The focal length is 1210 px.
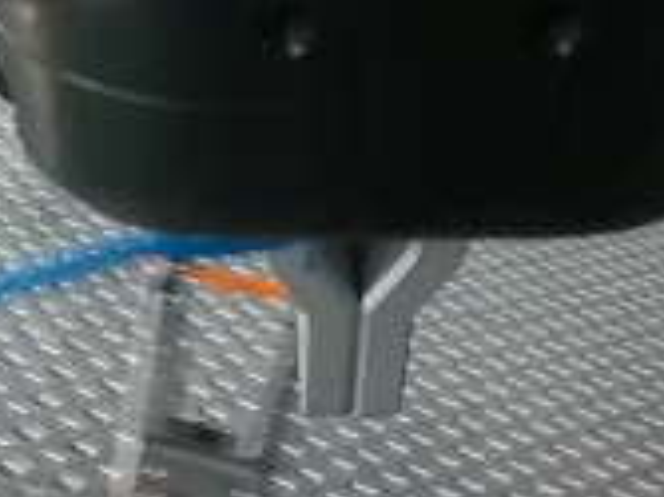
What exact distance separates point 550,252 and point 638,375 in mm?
110

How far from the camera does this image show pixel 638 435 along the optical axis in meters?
0.52

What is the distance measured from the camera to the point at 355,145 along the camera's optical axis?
9.4cm

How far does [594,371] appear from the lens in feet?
1.83

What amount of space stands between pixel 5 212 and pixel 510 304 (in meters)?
0.24

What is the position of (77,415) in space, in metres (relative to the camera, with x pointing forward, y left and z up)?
(0.434, 0.093, -0.061)

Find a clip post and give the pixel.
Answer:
(172, 403)

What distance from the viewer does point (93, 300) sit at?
19.79 inches

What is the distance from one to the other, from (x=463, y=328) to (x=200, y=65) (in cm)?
48.0

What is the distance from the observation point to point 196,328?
505 millimetres

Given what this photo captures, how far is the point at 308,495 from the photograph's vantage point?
42.8 cm

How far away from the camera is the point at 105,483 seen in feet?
1.34

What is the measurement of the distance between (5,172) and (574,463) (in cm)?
29.7

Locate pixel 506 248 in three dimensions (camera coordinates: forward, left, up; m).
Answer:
(0.643, -0.092, 0.000)

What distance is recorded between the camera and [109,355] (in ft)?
1.55
